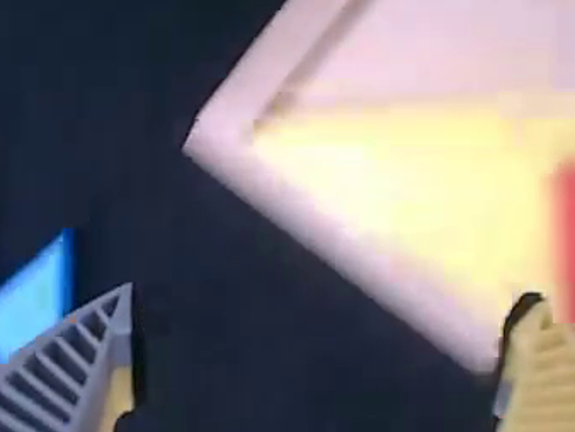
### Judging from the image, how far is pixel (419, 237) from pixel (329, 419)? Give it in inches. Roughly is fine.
2 in.

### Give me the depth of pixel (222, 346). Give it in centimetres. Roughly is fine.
18 cm.

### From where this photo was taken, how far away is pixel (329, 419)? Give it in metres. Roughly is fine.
0.18 m.

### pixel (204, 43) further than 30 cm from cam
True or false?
False.

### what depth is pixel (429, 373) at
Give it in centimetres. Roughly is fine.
18 cm.

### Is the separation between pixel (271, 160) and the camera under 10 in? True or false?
True.

